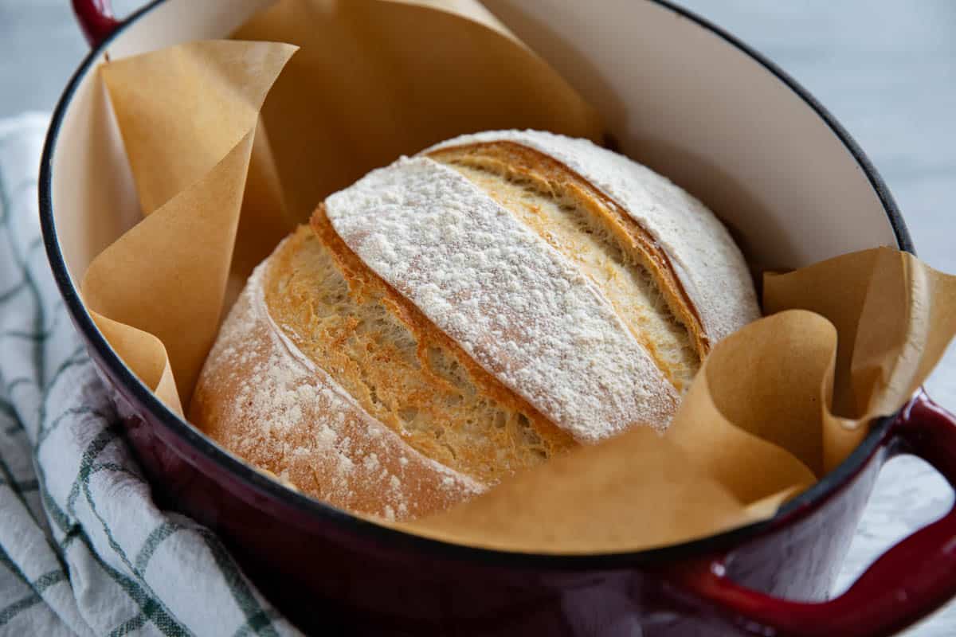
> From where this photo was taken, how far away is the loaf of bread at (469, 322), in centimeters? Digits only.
50.0
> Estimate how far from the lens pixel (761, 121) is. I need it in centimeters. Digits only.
58.3
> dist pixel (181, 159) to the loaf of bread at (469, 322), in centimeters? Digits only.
15.3
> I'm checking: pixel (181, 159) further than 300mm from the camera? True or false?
true
